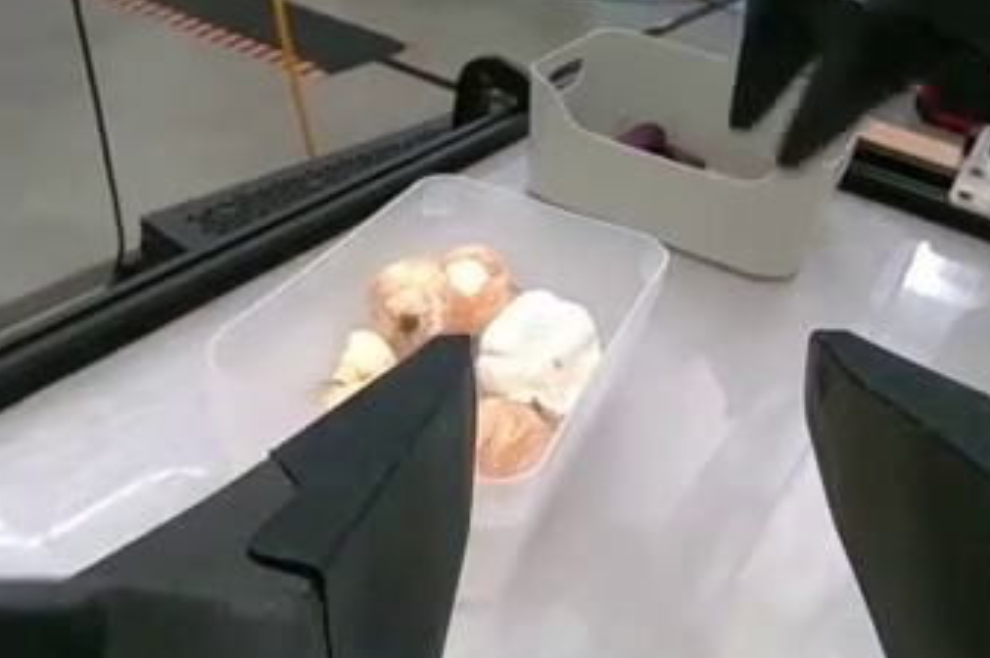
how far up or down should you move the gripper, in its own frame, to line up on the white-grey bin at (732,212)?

down 0.126 m

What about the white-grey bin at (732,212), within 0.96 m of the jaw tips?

yes

